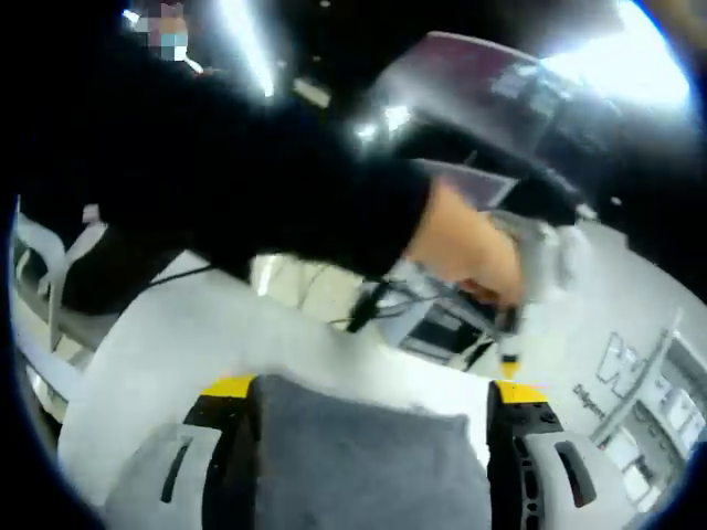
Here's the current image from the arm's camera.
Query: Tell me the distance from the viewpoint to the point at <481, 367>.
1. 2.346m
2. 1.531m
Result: 1.
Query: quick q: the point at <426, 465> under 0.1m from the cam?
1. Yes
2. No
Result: 2.
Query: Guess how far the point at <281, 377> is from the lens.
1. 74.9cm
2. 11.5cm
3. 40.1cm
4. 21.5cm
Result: 4.
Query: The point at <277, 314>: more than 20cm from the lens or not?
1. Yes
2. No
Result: 1.
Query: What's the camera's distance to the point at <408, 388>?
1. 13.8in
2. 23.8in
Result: 1.
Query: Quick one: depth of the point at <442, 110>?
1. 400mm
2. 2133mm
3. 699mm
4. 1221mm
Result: 1.
